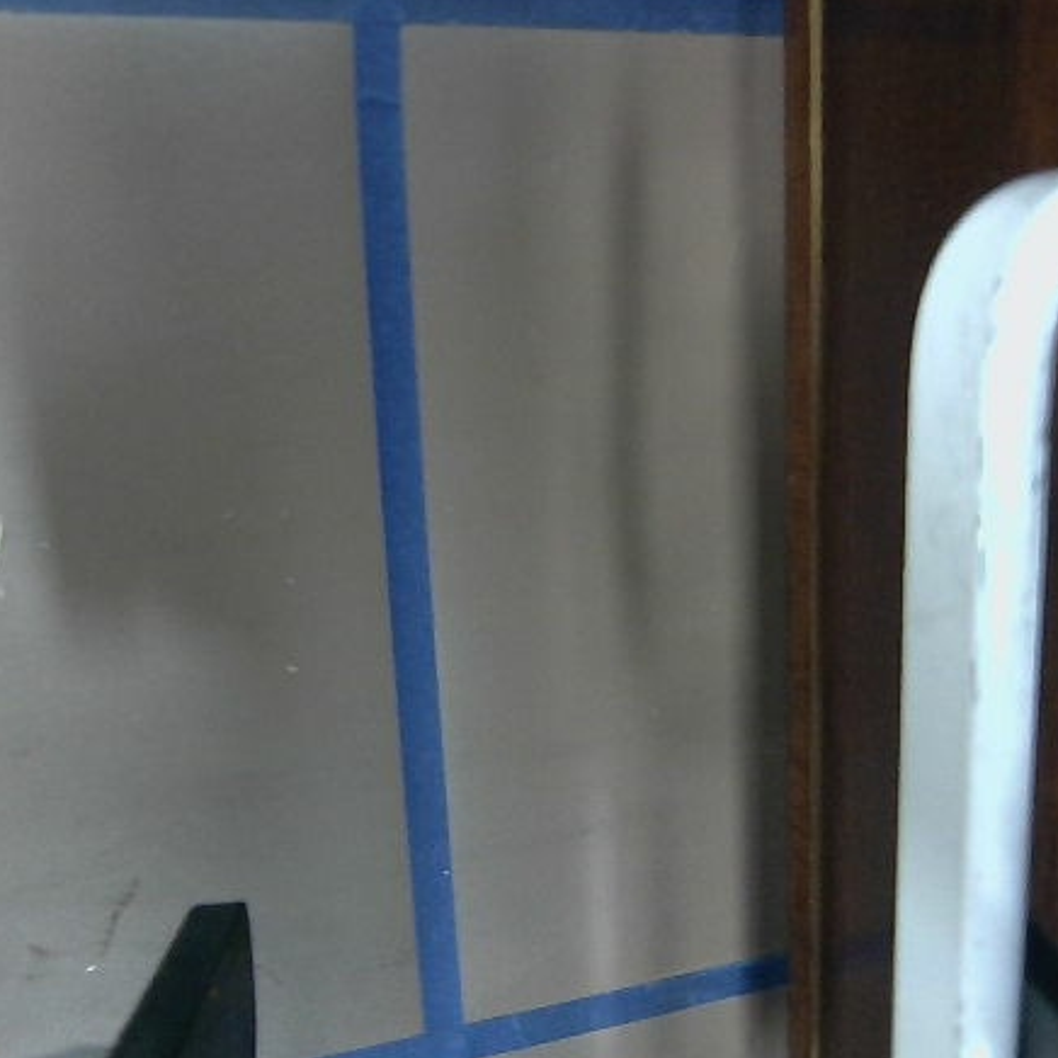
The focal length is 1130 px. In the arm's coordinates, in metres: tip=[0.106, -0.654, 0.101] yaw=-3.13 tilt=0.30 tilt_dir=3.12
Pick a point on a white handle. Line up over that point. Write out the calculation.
White handle: pixel (979, 615)
Going straight down, the gripper lands at: (421, 716)
Error right in the picture ~ 0.041 m
Error up in the picture ~ 0.048 m
Picture right, in the arm's axes = (cos(yaw), sin(yaw)) = (cos(-3.13), sin(-3.13)) = (-1.000, -0.012)
Picture up, in the arm's axes = (-sin(yaw), cos(yaw)) = (0.012, -1.000)
Move = error right * picture right + error up * picture up = 0.041 * (-1.000, -0.012) + 0.048 * (0.012, -1.000) = (-0.040, -0.048) m
Target = tip + move = (0.106, -0.654) + (-0.040, -0.048) = (0.066, -0.702) m
Length of the move = sqrt((-0.040)**2 + (-0.048)**2) = 0.062 m
Lined up before the move (within 0.02 m)? 0.062 >= 0.02, so no
